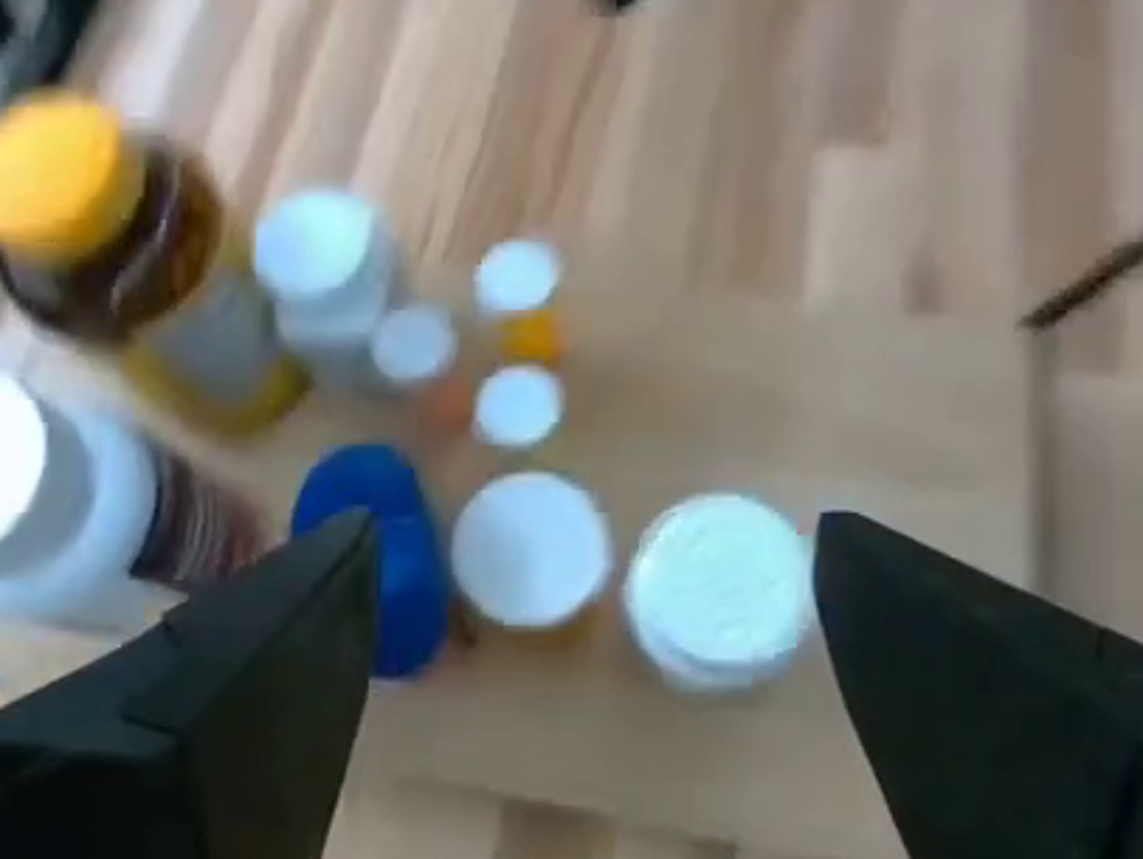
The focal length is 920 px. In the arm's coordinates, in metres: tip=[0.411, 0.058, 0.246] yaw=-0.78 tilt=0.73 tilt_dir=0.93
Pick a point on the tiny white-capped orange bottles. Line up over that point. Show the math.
Tiny white-capped orange bottles: at (519, 277)
Spot straight below the gripper: (647, 681)
Error right in the picture ≈ -0.038 m
Error up in the picture ≈ 0.135 m
Picture right, in the arm's axes = (cos(yaw), sin(yaw)) = (cos(-0.78), sin(-0.78)) = (0.711, -0.703)
Picture up, in the arm's axes = (-sin(yaw), cos(yaw)) = (0.703, 0.711)
Move = error right × picture right + error up × picture up = -0.038 × (0.711, -0.703) + 0.135 × (0.703, 0.711) = (0.068, 0.123) m
New position = tip + move = (0.411, 0.058) + (0.068, 0.123) = (0.479, 0.181) m
Distance to move = √(0.068² + 0.123²) = 0.141 m
Lined up to begin with (within 0.02 m)? 0.141 ≥ 0.02, so no
